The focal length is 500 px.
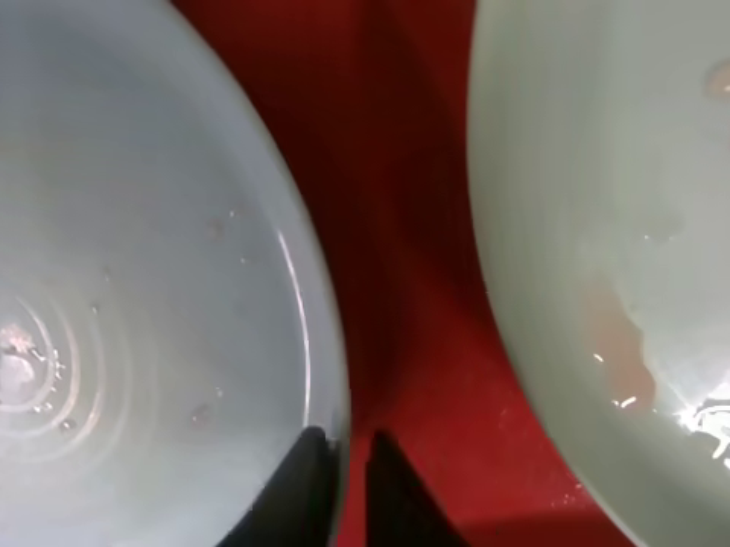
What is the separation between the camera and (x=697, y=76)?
0.244 ft

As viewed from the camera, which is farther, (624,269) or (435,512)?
(624,269)

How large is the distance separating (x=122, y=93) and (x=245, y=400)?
6.9 centimetres

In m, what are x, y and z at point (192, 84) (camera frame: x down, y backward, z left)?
(-0.037, -0.094, 0.034)

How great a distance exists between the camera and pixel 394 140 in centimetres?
9.5

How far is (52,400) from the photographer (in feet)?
0.390

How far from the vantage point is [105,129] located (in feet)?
0.327

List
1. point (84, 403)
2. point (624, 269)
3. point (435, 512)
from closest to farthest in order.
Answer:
point (435, 512), point (624, 269), point (84, 403)

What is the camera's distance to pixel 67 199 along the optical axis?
0.105 m

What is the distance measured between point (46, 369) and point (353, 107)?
0.097 metres

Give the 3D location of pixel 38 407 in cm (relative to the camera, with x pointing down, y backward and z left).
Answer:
(3.4, -12.0, 8.2)

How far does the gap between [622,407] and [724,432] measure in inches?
0.70

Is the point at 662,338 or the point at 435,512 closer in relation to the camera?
the point at 435,512

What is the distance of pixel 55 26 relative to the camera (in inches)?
3.73

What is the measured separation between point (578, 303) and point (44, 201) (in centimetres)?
11.3

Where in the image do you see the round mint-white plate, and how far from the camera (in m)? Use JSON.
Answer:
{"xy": [92, 274], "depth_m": 0.109}

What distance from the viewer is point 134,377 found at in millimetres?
113

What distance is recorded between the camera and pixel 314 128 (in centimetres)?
9.8
